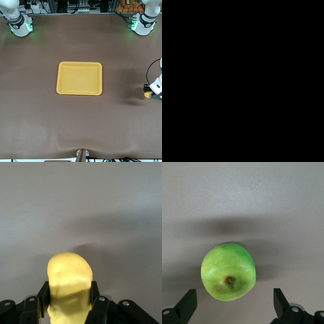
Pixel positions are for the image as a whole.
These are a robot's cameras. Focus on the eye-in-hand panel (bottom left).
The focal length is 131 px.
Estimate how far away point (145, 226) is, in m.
0.218
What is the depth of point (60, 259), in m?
0.144
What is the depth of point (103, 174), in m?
0.206
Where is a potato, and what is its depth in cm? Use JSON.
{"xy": [69, 285], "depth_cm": 13.4}
